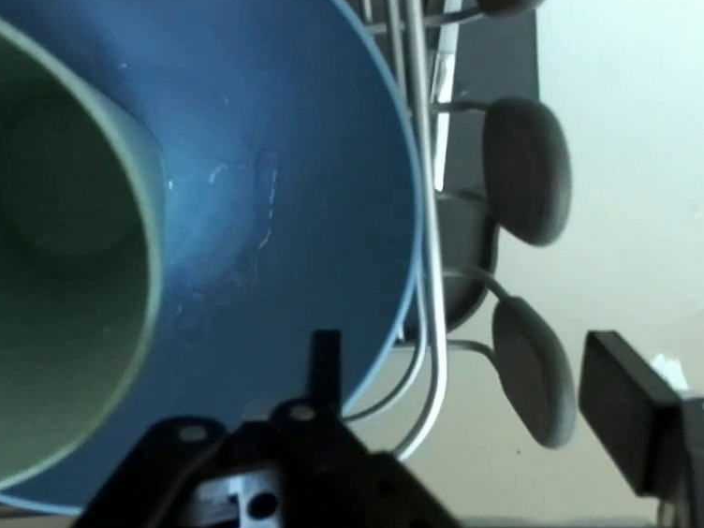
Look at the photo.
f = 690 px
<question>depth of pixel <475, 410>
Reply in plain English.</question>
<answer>The depth of pixel <475, 410> is 341 millimetres.</answer>
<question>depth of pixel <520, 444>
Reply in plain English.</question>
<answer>The depth of pixel <520, 444> is 345 millimetres.</answer>
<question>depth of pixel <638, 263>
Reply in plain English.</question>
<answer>The depth of pixel <638, 263> is 313 millimetres.</answer>
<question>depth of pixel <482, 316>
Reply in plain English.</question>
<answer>The depth of pixel <482, 316> is 324 millimetres.</answer>
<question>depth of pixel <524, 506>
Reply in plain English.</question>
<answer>The depth of pixel <524, 506> is 355 millimetres.</answer>
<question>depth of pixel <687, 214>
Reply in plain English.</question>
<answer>The depth of pixel <687, 214> is 306 millimetres.</answer>
